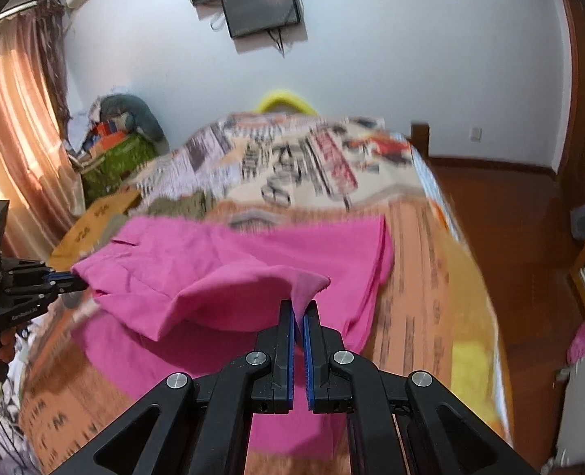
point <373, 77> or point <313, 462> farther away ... point <373, 77>
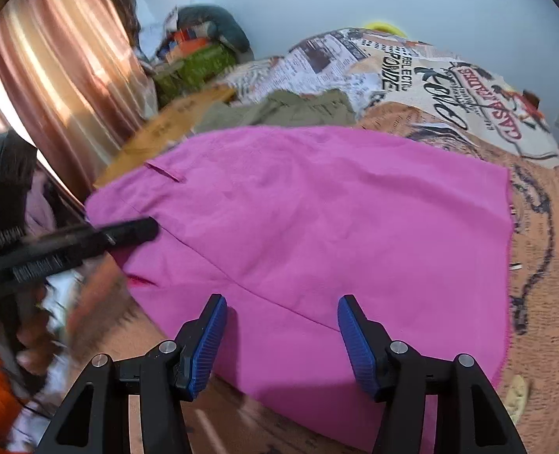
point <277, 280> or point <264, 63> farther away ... point <264, 63>
